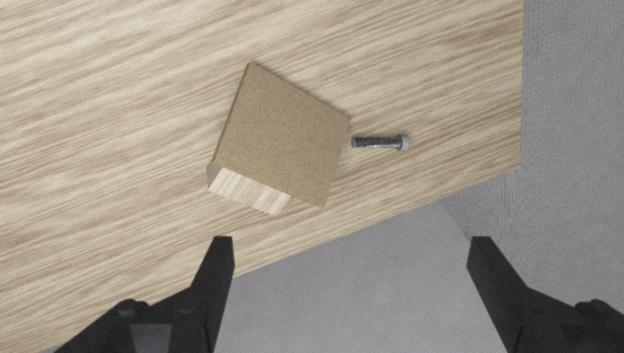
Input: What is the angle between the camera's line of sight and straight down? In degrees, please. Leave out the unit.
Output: 38
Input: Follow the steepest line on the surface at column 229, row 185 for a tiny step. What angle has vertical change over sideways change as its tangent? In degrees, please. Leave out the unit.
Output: 0
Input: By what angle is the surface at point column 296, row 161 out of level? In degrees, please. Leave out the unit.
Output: 39
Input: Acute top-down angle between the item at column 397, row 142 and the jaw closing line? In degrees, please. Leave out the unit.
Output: 8
